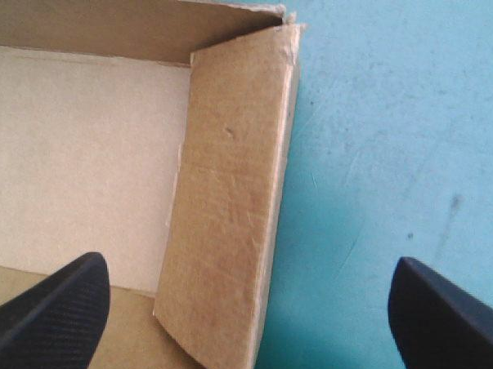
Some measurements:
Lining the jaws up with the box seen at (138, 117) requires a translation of 8.4cm to the left and 0.6cm up.
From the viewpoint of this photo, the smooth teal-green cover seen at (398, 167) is 28.0cm away.
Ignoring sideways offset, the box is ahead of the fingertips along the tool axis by 20.2cm.
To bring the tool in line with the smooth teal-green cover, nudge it right.
